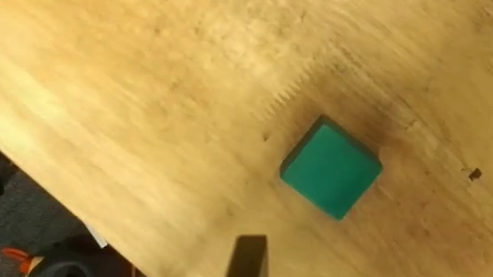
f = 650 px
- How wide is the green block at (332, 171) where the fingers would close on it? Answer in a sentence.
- It's about 3.6 centimetres across.
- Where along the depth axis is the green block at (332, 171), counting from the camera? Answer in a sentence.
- I'd estimate 28.3 centimetres.
